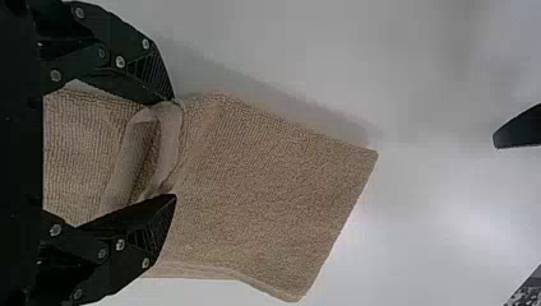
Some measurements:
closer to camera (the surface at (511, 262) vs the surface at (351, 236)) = the surface at (351, 236)
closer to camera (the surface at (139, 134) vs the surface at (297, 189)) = the surface at (139, 134)
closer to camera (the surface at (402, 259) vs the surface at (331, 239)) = the surface at (331, 239)
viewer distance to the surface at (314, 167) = 246 millimetres
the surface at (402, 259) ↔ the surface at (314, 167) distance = 194 millimetres
